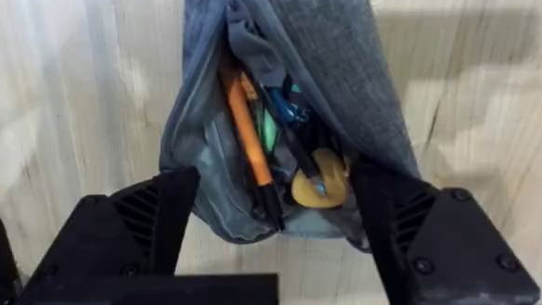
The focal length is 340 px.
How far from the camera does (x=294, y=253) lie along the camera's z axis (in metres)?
0.288

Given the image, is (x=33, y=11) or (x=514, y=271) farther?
(x=33, y=11)

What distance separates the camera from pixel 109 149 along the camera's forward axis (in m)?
0.286

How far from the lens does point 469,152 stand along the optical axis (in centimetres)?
22.8

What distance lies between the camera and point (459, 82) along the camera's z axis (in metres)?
0.213

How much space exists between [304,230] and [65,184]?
0.225 meters

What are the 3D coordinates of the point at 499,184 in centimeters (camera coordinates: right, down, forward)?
(15.7, 2.2, 23.2)

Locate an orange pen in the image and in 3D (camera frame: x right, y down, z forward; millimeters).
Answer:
(248,132), at (-15, -13, 217)

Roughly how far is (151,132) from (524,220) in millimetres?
283

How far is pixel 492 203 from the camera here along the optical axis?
23.8cm

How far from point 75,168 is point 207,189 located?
0.156 meters

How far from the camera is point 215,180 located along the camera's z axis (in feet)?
0.721

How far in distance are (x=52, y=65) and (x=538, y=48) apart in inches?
13.24

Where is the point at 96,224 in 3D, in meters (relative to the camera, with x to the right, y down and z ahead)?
(-0.064, 0.027, 0.125)

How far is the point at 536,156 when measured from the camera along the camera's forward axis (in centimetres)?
22.0

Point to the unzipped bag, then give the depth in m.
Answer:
(343, 52), 0.150 m

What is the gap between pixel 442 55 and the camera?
20.9 cm

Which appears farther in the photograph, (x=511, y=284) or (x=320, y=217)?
(x=320, y=217)

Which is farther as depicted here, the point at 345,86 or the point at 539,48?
the point at 539,48
